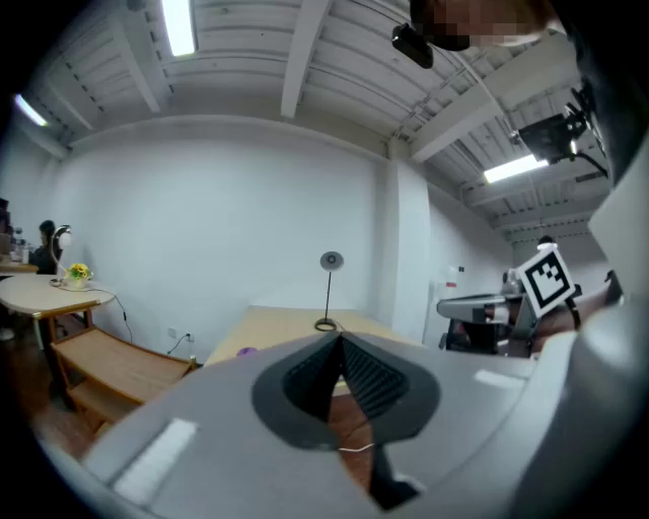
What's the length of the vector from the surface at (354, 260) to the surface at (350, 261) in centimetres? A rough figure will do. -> 4 centimetres
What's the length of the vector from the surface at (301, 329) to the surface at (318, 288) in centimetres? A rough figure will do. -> 48 centimetres
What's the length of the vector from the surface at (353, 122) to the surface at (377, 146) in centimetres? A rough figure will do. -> 38 centimetres
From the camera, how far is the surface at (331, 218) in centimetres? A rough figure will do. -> 133 centimetres
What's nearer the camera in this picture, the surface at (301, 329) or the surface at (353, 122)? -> the surface at (301, 329)
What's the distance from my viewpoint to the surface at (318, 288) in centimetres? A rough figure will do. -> 128 centimetres
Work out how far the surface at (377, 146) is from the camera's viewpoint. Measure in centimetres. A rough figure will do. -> 144 centimetres
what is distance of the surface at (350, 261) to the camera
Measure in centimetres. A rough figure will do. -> 137 centimetres
